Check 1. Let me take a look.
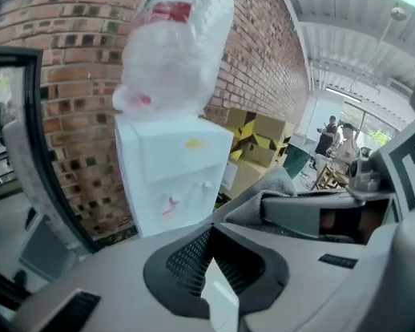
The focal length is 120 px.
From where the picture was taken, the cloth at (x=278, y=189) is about 0.149 m away.
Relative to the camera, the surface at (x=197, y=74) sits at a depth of 0.231 m.
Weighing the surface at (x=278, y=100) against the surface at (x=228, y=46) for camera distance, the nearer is the surface at (x=228, y=46).
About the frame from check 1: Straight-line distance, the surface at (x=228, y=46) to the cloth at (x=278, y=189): 0.852 m.
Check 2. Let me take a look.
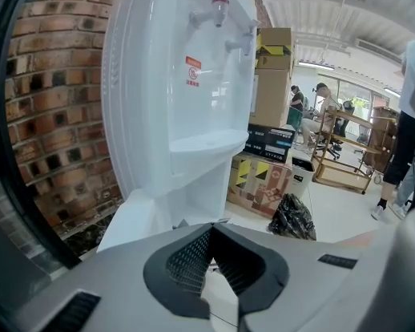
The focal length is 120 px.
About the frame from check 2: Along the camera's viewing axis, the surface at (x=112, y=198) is 0.413 m out.
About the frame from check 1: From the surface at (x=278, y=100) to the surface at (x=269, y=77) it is 0.403 m.
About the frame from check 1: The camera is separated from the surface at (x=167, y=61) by 0.195 m.
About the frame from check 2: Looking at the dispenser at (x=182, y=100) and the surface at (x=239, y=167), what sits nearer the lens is the dispenser at (x=182, y=100).
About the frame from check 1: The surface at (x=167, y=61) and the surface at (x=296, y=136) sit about 3.506 m from each other.
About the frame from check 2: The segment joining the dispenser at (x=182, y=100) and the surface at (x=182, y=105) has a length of 0.008 m.
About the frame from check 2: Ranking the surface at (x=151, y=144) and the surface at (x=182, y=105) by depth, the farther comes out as the surface at (x=182, y=105).
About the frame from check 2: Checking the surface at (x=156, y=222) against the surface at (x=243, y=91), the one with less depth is the surface at (x=156, y=222).
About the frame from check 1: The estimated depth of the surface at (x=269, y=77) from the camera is 0.922 m.
